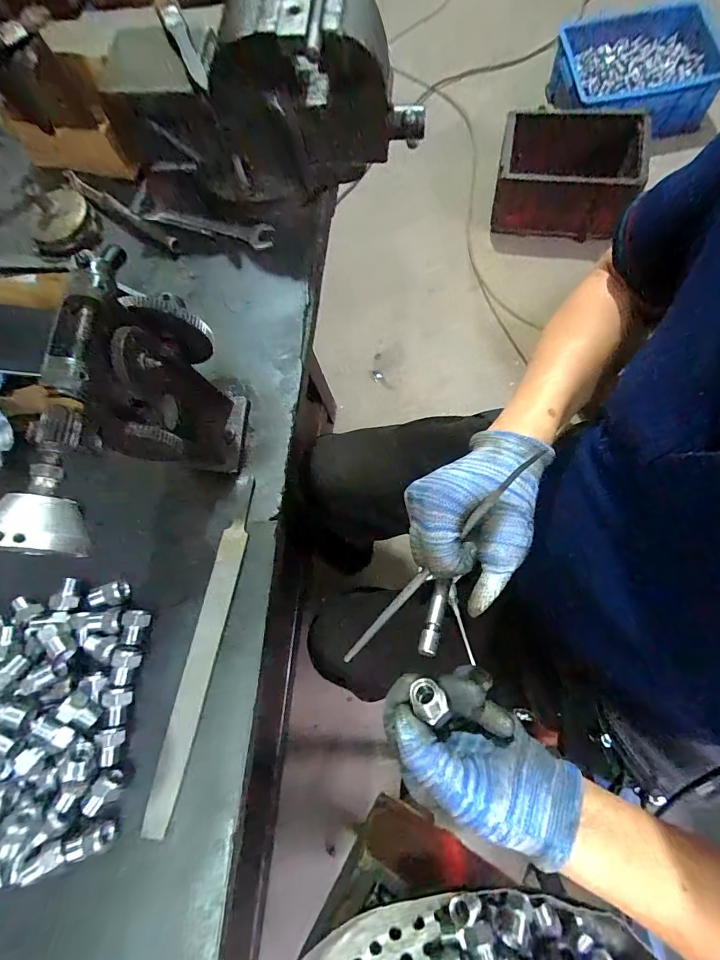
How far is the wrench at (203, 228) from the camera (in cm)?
49.7
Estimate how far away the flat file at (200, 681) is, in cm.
36.4
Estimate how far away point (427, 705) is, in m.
0.251
